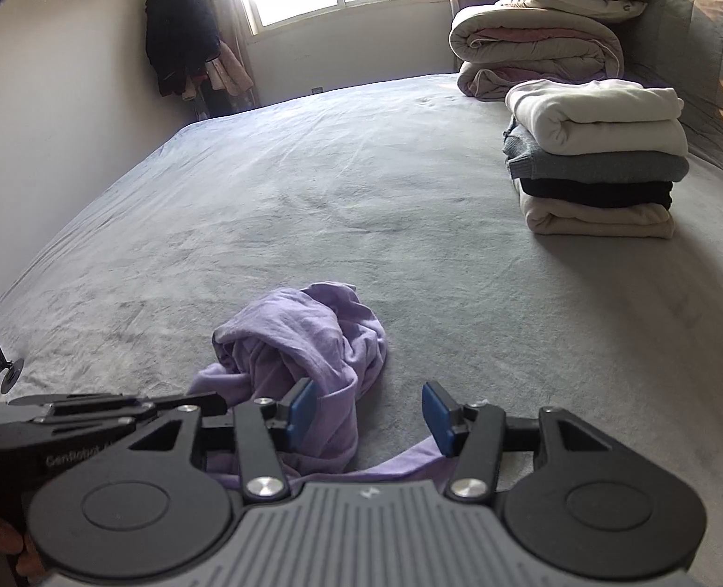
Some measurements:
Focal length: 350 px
The actual distance between the spot at (338,110) and the spot at (256,80) is close to 1870mm.
Relative to the spot at (254,425), the bed at (365,180) is further back by 447mm.
The camera's distance to the spot at (285,45) comes out to 2083mm.
The depth of the spot at (338,110) exceeds that of the spot at (238,247) by 524mm.
Checking the spot at (285,220) against the spot at (256,80), the farther from the camera turns out to be the spot at (256,80).
The spot at (216,254) lies at roughly 462mm from the camera.
